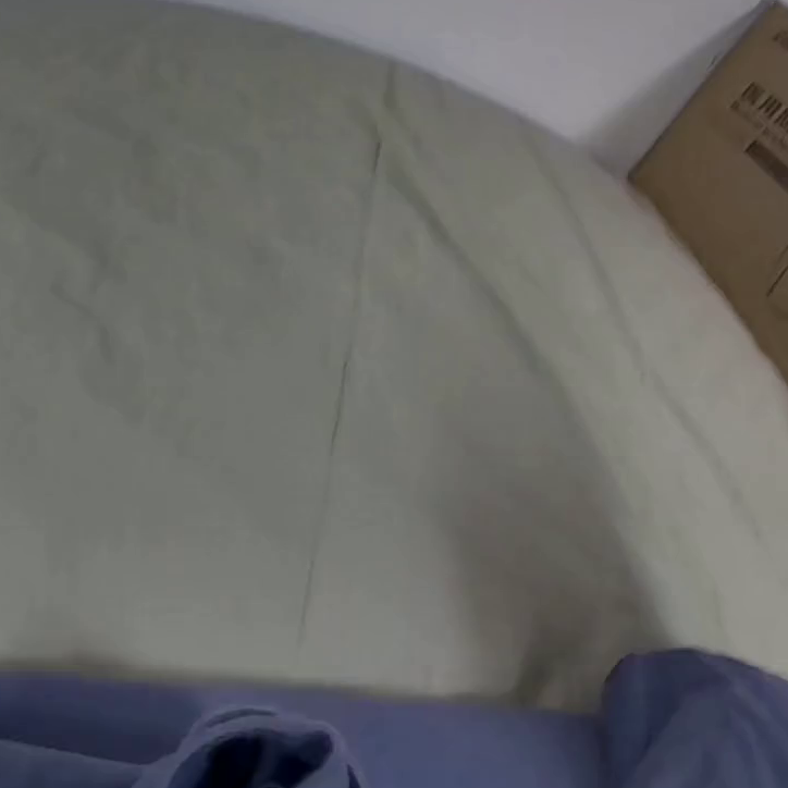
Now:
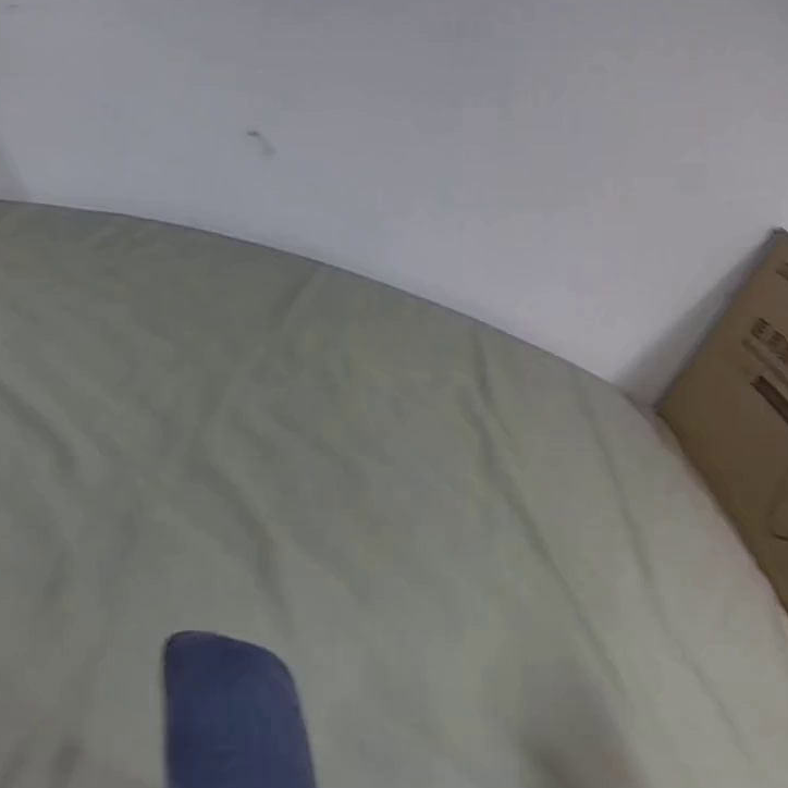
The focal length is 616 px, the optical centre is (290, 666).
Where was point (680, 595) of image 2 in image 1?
[664, 339]
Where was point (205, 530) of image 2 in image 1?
out of view
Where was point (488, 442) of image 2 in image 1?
[384, 138]
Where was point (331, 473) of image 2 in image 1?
[113, 143]
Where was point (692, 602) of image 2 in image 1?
[681, 351]
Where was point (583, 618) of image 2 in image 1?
[515, 322]
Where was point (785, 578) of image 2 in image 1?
out of view
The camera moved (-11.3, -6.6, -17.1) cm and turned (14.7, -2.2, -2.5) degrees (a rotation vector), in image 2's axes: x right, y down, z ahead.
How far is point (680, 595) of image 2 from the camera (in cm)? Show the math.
In image 1: (664, 339)
Lens distortion: too large to triangulate
Depth ≈ 61.6 cm
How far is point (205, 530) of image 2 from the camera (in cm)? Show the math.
In image 1: out of view, so can't triangulate
Depth ≈ 41.6 cm
